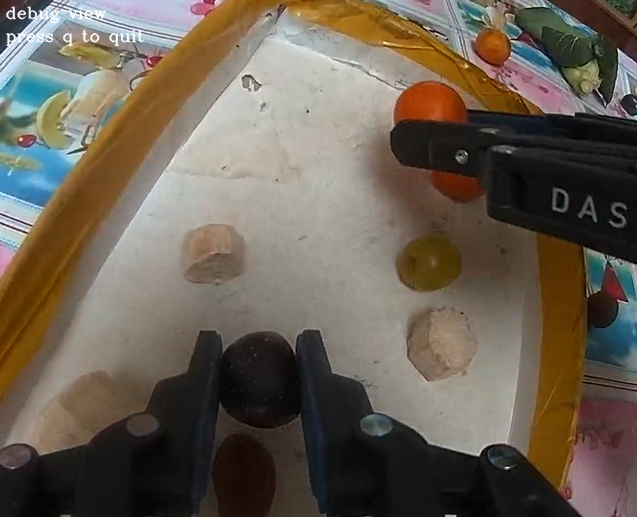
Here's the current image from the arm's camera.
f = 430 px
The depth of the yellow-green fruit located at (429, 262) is 0.167 m.
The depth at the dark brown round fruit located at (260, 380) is 0.106 m.
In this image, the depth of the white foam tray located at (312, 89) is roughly 0.216 m.
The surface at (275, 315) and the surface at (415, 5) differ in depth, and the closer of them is the surface at (275, 315).
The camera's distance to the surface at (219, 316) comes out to 0.148 m.
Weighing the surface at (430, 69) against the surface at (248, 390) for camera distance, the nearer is the surface at (248, 390).
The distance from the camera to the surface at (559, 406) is 0.142 m.
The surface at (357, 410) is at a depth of 0.087 m.
